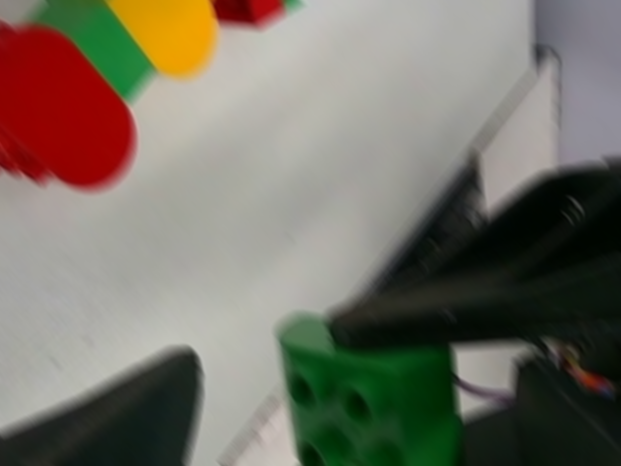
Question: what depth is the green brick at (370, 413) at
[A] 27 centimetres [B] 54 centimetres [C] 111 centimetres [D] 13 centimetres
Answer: D

